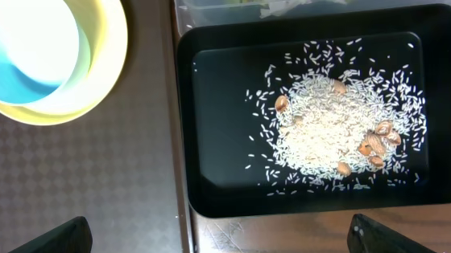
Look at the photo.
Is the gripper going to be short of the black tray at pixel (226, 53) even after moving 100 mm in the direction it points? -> yes
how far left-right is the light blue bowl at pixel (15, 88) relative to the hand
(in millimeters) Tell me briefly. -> 221 mm left or so.
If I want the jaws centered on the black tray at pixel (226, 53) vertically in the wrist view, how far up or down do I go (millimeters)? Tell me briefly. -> 42 mm up.
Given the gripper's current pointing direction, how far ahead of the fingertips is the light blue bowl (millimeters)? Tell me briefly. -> Estimated 213 mm.
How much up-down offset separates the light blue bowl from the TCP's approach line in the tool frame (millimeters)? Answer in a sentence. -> You need 7 mm up.
